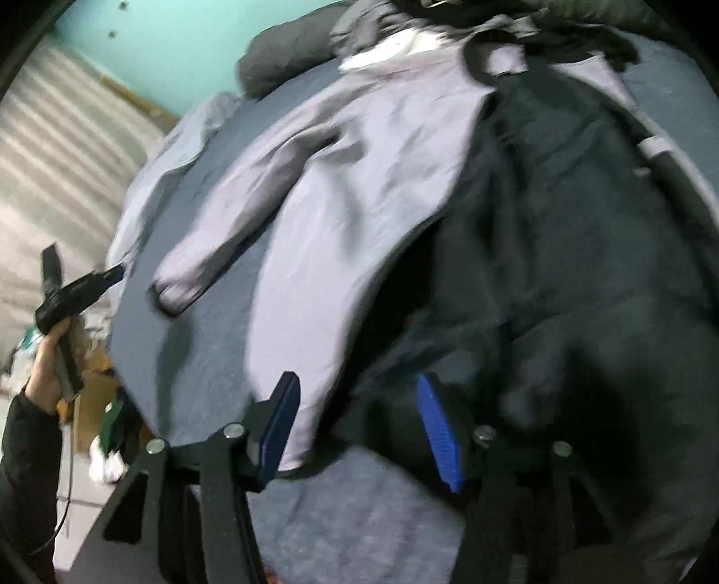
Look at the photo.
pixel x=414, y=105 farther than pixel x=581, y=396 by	149 millimeters
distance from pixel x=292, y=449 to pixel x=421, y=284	153 millimeters
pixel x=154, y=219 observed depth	805 millimeters
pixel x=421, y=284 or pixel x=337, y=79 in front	pixel x=421, y=284
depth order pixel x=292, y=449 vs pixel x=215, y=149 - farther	pixel x=215, y=149
